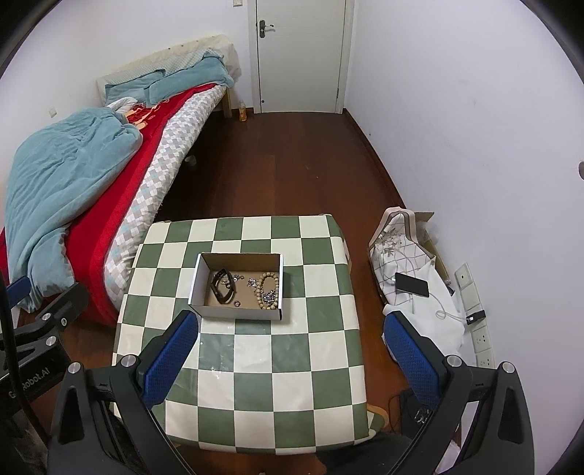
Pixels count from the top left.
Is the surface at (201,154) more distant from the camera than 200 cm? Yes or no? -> no
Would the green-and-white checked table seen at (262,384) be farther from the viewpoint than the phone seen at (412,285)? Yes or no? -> no
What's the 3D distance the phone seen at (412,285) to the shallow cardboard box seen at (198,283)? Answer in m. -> 0.73 m
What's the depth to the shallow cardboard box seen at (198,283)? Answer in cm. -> 45 cm
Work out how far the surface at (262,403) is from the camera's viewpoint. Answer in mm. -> 356 mm
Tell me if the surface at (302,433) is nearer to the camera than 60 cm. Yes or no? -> yes
